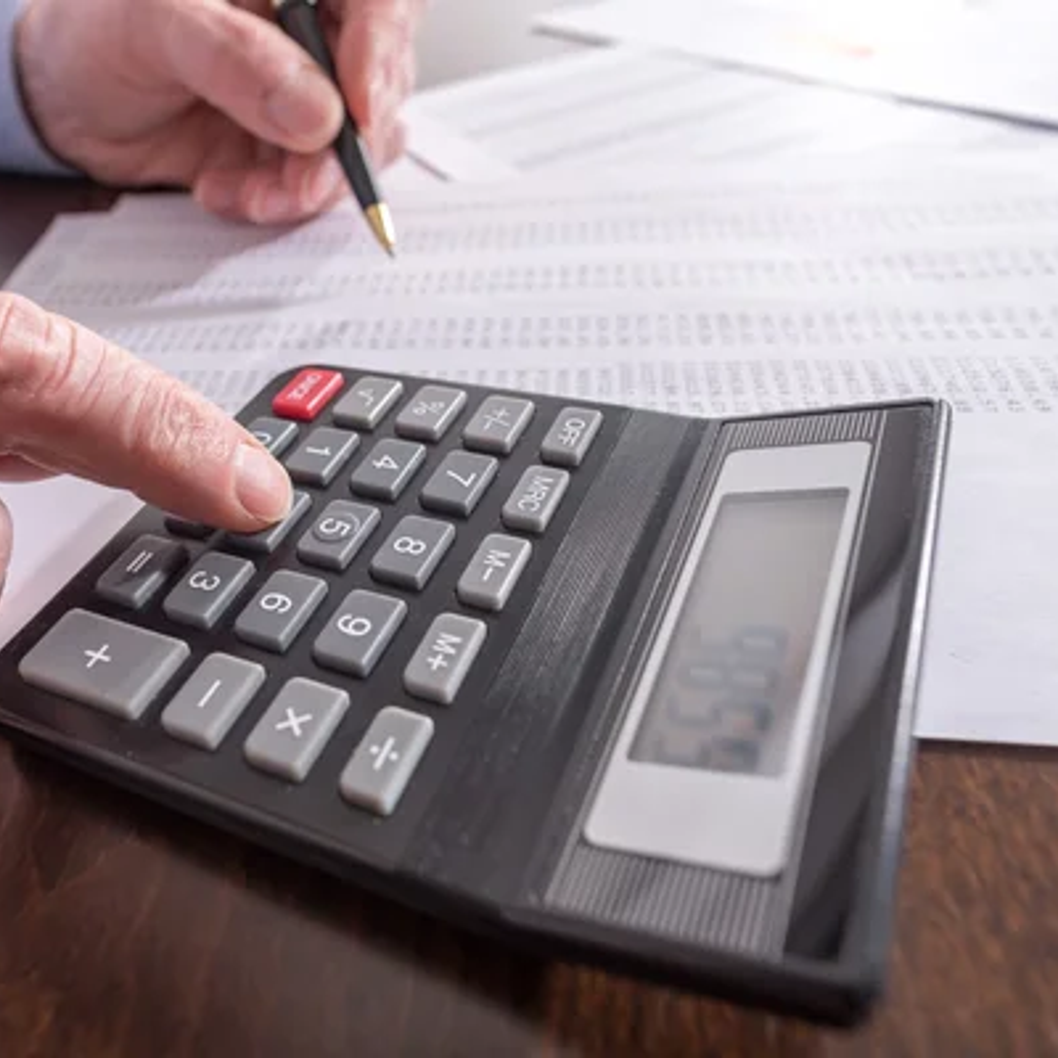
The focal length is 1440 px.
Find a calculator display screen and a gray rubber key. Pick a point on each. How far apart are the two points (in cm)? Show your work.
Calculator display screen: pixel (744, 636), depth ≈ 19.9 cm
Gray rubber key: pixel (104, 662), depth ≈ 21.1 cm
Difference in the image plane ≈ 9.1 cm
Depth difference = 21.1 - 19.9 = 1.2 cm
Distance = sqrt(difference in the image plane^2 + depth difference^2) = sqrt(9.1^2 + 1.2^2) = 9.2 cm
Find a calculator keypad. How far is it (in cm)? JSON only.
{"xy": [292, 604], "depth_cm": 21.5}
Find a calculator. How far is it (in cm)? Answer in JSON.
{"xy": [535, 667], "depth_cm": 20.0}
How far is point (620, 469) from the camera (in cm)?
23.4
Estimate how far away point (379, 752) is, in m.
0.188
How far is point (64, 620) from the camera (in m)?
0.220
